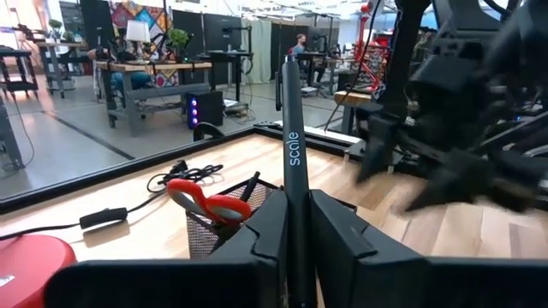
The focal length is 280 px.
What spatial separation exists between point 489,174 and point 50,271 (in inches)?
17.68

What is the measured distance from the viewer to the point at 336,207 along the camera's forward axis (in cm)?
8.8

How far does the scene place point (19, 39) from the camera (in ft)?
14.55

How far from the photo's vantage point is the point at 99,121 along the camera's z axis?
398.6 cm

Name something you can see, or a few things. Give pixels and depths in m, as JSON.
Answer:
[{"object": "pen", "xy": [289, 171], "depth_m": 0.109}]

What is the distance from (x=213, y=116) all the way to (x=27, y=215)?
3.62 meters

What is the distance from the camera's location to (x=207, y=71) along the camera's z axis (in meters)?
4.27

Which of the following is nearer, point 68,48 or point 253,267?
point 253,267

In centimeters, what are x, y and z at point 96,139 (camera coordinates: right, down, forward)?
(-213.3, -19.4, 326.8)

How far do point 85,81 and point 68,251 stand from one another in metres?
6.26

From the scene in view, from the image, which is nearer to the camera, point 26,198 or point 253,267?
point 253,267

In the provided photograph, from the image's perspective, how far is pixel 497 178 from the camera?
24.7 cm

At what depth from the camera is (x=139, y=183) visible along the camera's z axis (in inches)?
21.30

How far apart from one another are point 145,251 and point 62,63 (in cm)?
593.8

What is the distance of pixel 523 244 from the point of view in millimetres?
411

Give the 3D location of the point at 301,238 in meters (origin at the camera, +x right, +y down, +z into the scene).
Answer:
(0.009, 0.028, 0.093)

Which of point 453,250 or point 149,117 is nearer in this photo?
point 453,250

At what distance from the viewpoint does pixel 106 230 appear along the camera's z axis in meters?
0.40
